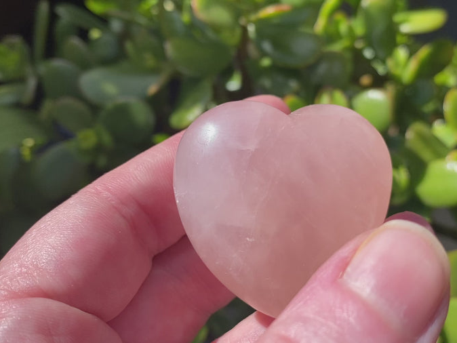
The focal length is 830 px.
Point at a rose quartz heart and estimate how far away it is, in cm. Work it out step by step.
Location: (277, 194)
Endpoints: (188, 236), (383, 143)
Size in the image = sqrt((383 - 188)**2 + (236 - 143)**2) = 216 px
Actual size ~ 4.8 cm
Distance from the camera = focal length * actual size / size in the image = 830 * 4.8 / 216 = 18.4 cm
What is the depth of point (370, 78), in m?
0.258
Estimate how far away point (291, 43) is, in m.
0.227
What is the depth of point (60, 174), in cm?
24.5
